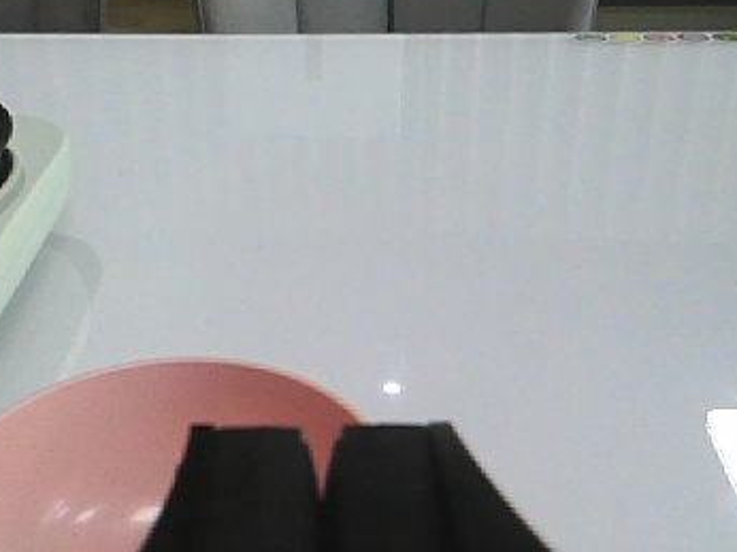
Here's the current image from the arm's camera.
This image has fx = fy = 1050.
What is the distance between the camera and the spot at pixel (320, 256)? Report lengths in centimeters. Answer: 55.0 centimeters
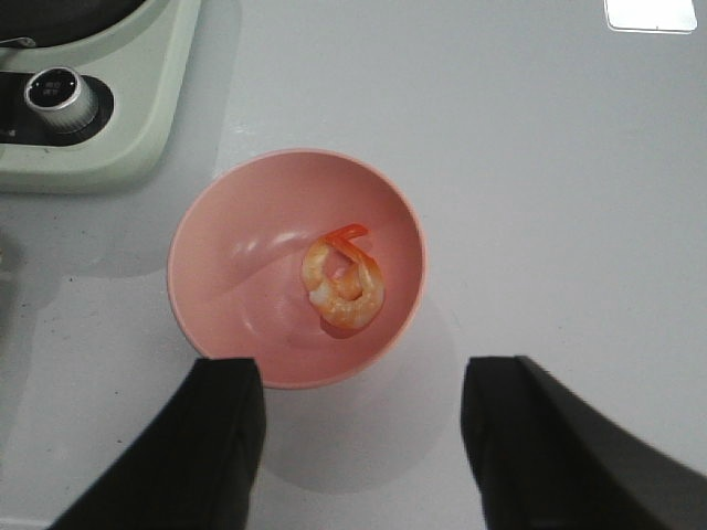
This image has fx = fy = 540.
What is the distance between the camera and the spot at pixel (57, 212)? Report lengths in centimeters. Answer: 36.6 centimeters
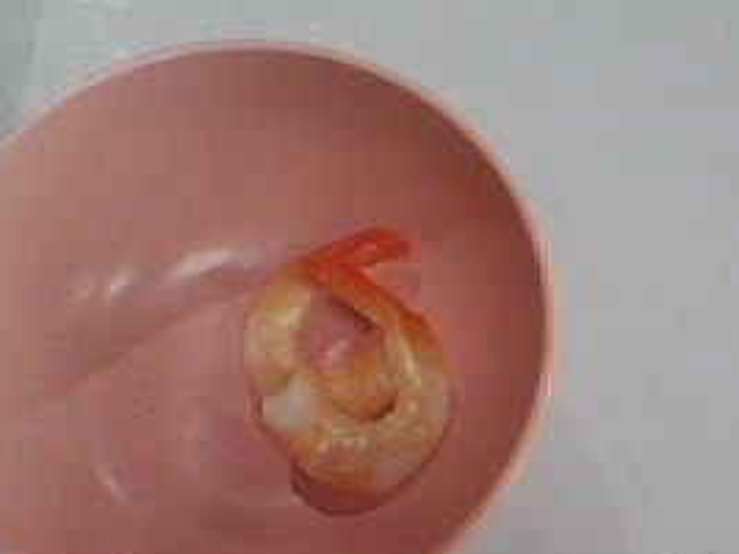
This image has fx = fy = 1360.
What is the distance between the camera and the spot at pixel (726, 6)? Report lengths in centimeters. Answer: 38.5 centimeters
